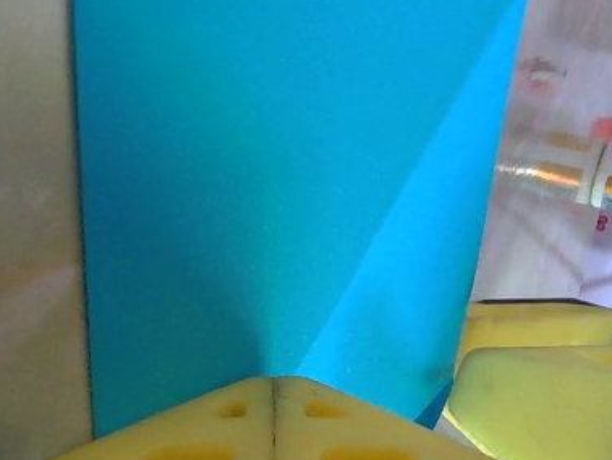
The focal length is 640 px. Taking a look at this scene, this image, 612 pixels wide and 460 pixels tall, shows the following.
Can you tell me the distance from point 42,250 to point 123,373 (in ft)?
0.065

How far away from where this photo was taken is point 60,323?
6.4 cm

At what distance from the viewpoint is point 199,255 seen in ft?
0.246

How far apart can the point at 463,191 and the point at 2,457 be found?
0.320 ft

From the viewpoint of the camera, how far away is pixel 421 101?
0.352 ft

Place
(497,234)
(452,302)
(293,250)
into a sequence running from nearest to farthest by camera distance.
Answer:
(293,250), (452,302), (497,234)

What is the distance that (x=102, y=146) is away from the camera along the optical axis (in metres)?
0.060

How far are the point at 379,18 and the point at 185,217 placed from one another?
0.141ft

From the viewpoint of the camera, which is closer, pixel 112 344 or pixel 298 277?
pixel 112 344

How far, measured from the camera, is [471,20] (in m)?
0.112

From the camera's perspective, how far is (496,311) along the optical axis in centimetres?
18.1

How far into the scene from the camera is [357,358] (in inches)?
4.57

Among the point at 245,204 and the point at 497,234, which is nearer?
the point at 245,204

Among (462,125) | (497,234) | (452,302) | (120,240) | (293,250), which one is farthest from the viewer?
(497,234)

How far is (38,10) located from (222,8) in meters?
0.021

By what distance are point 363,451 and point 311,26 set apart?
51 millimetres

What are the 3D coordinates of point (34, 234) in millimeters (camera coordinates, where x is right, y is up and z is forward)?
(-25, 0, 58)

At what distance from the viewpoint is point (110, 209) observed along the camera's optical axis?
0.063 meters

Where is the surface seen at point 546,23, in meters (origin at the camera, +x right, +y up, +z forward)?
(0.081, 0.070, 0.214)

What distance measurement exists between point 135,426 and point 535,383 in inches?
3.44

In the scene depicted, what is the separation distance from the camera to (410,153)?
0.360ft

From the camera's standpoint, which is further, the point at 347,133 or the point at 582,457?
the point at 582,457

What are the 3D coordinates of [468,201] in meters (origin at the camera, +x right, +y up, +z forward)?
(0.034, 0.006, 0.134)
